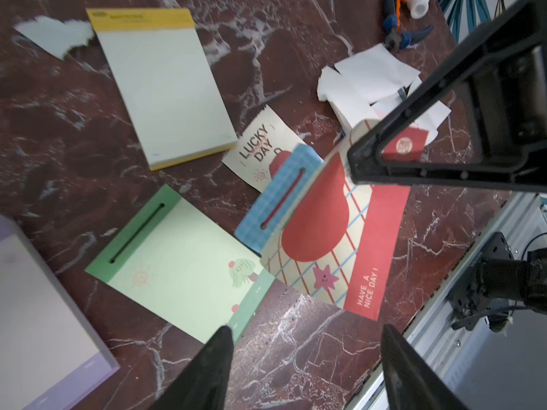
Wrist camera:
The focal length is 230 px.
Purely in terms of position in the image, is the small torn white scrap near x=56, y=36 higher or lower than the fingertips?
higher

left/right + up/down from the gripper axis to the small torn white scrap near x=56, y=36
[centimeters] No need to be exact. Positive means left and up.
+23, +12

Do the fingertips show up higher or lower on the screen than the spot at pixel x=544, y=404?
higher

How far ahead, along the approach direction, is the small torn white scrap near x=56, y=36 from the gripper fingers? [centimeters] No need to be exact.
20

